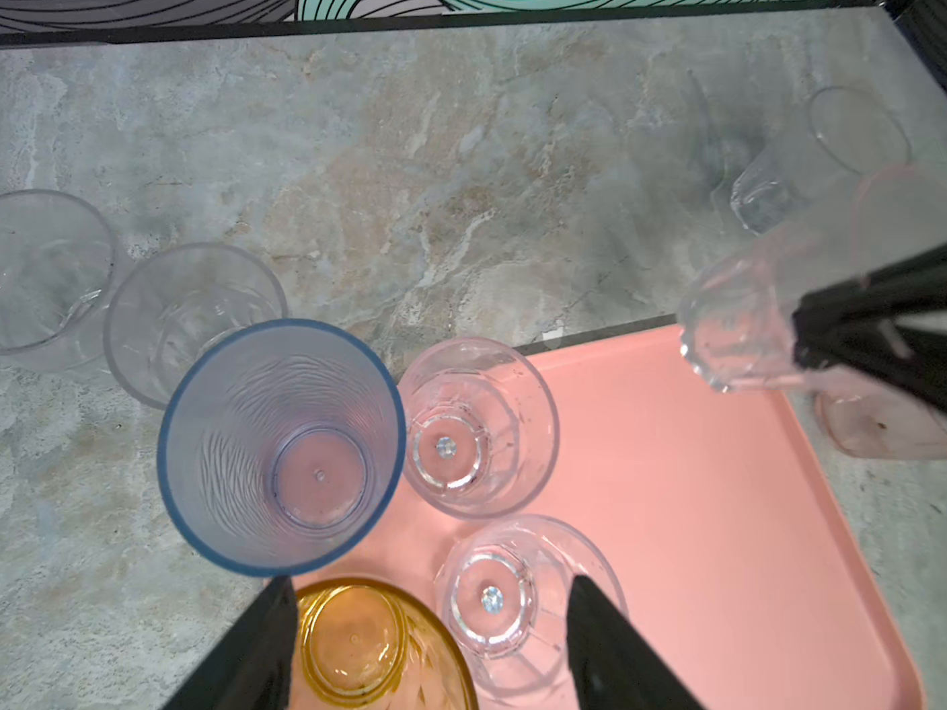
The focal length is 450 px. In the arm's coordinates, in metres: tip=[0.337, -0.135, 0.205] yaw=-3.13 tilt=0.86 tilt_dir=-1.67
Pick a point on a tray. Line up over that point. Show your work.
Tray: pixel (689, 481)
Going straight down, the gripper lands at: (391, 549)
Gap right in the image ~ 0.208 m
Gap up in the image ~ 0.039 m
Image right, in the arm's axes = (cos(yaw), sin(yaw)) = (cos(-3.13), sin(-3.13)) = (-1.000, -0.012)
Image up, in the arm's axes = (-sin(yaw), cos(yaw)) = (0.012, -1.000)
Move = gap right * image right + gap up * image up = 0.208 * (-1.000, -0.012) + 0.039 * (0.012, -1.000) = (-0.208, -0.041) m
Target = tip + move = (0.337, -0.135) + (-0.208, -0.041) = (0.129, -0.176) m
Length of the move = sqrt((-0.208)**2 + (-0.041)**2) = 0.212 m
Lined up before moving (within 0.02 m)? 0.212 >= 0.02, so no
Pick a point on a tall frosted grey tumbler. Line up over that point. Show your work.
Tall frosted grey tumbler: pixel (299, 452)
Going straight down, the gripper lands at: (391, 549)
Gap right in the image ~ -0.059 m
Gap up in the image ~ 0.053 m
Image right, in the arm's axes = (cos(yaw), sin(yaw)) = (cos(-3.13), sin(-3.13)) = (-1.000, -0.012)
Image up, in the arm's axes = (-sin(yaw), cos(yaw)) = (0.012, -1.000)
Move = gap right * image right + gap up * image up = -0.059 * (-1.000, -0.012) + 0.053 * (0.012, -1.000) = (0.060, -0.052) m
Target = tip + move = (0.337, -0.135) + (0.060, -0.052) = (0.397, -0.187) m
Length of the move = sqrt(0.060**2 + (-0.052)**2) = 0.079 m
Lined up before moving (within 0.02 m)? 0.079 >= 0.02, so no
